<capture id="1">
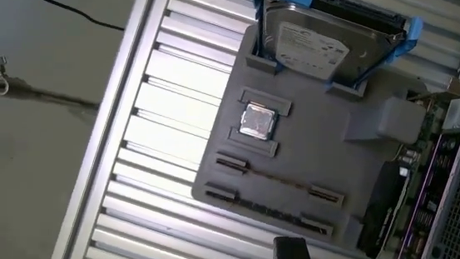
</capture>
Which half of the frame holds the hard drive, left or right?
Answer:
Right.
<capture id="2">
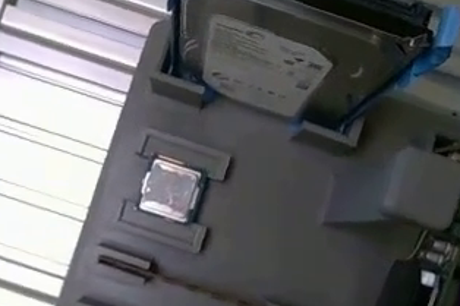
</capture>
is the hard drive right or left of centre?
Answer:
Right.
